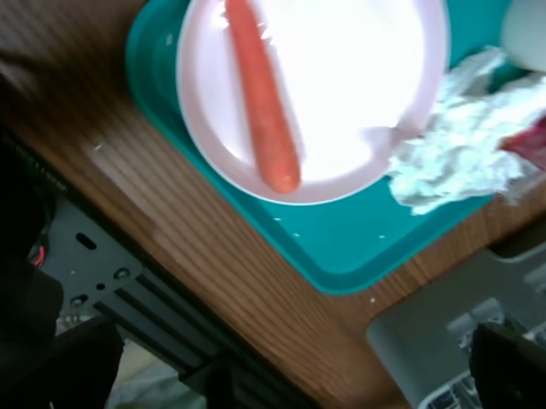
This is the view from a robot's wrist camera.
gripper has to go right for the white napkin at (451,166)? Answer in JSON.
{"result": true}
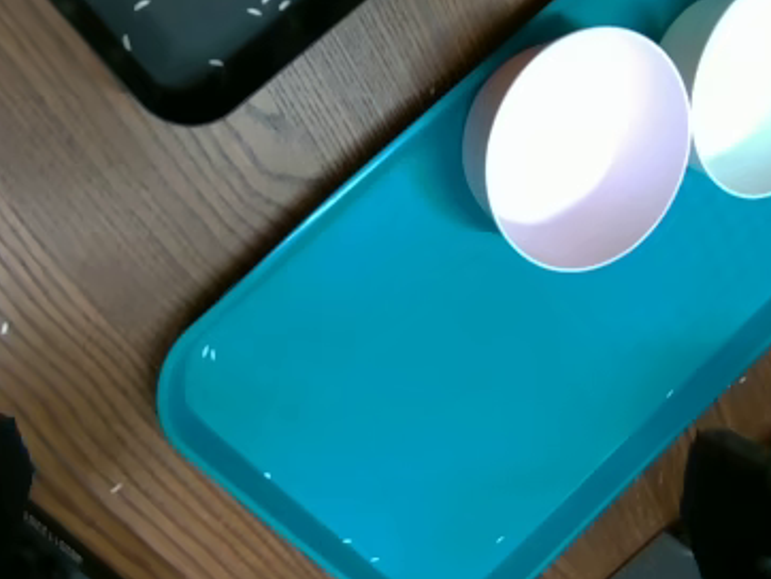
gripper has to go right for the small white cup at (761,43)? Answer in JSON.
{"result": true}
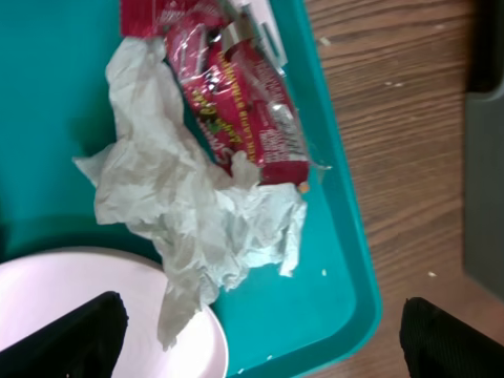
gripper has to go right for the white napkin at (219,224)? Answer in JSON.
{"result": false}
